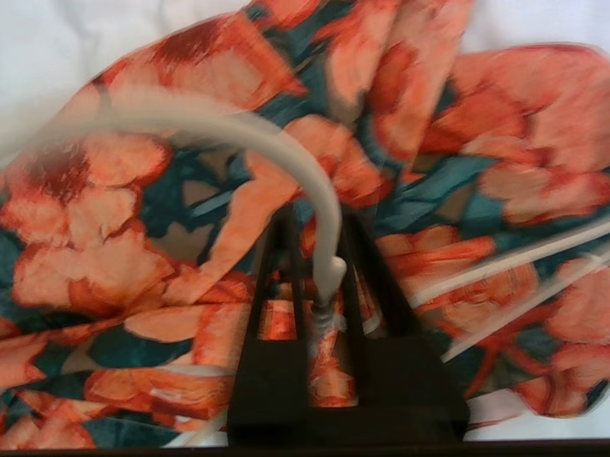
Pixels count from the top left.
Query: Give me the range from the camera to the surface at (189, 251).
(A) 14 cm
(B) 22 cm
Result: (B)
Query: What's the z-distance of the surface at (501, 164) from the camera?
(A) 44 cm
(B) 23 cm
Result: (B)
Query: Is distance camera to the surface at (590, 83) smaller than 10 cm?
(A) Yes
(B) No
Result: (B)
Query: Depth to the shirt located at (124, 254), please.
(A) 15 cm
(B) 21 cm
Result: (B)
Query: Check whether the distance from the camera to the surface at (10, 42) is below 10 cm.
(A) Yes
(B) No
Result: (B)
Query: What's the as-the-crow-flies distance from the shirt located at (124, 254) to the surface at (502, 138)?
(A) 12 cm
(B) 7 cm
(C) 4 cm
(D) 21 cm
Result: (D)
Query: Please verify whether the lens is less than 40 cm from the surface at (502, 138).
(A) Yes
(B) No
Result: (A)
